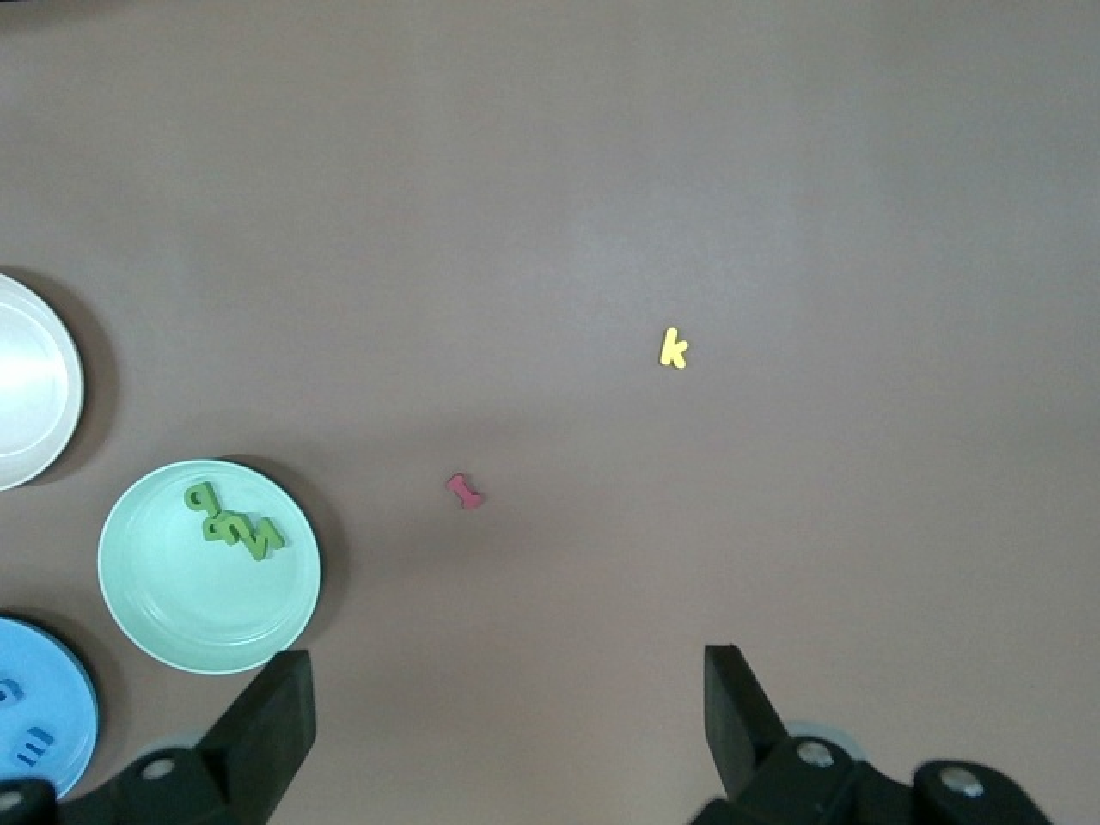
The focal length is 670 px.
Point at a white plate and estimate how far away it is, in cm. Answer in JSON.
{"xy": [35, 377], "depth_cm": 58.7}
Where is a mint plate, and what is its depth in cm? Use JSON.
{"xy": [172, 604], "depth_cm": 61.3}
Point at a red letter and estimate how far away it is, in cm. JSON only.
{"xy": [466, 492], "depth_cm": 60.4}
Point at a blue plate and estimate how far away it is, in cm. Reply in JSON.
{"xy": [61, 705], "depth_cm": 61.8}
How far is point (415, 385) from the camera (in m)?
0.60
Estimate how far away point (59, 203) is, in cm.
58.2
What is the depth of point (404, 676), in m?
0.63
